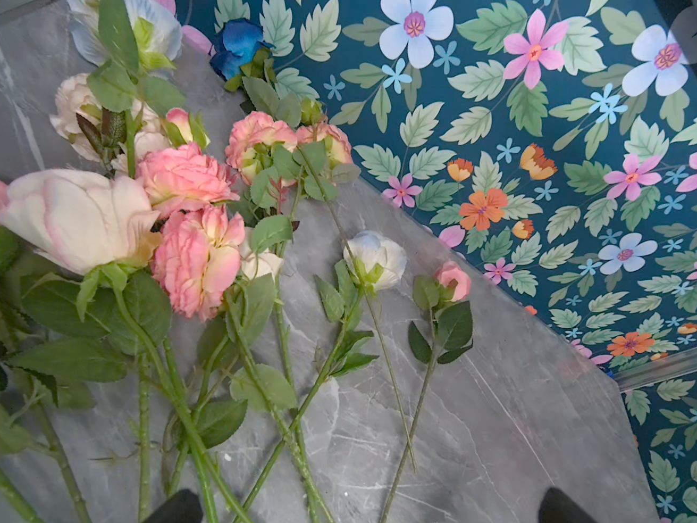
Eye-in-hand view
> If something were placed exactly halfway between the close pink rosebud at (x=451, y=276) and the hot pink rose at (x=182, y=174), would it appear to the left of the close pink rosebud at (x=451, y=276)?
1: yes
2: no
1
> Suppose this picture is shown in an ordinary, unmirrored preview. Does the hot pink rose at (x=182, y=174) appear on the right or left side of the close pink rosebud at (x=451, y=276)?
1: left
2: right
1
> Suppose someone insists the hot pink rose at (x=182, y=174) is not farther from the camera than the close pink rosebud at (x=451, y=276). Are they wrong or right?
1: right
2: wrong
1
